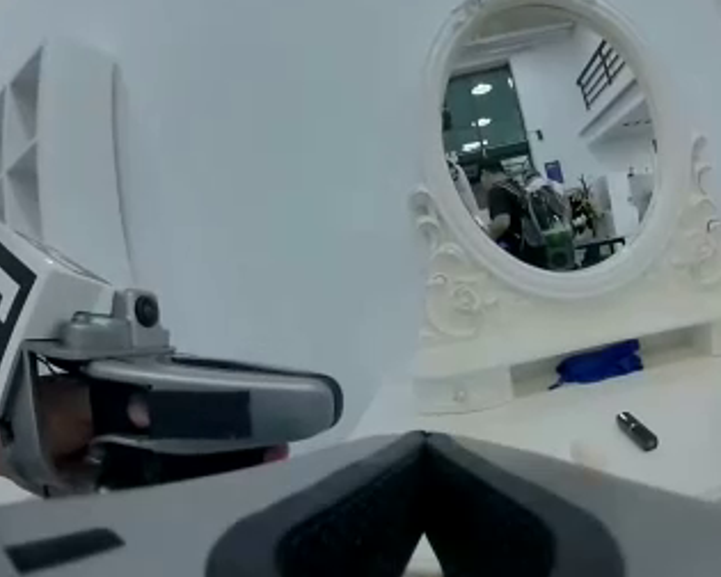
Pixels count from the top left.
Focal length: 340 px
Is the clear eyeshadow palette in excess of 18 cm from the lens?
This photo doesn't show any clear eyeshadow palette.

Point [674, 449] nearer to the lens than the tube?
yes

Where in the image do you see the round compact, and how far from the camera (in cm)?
I can't find the round compact in this picture.

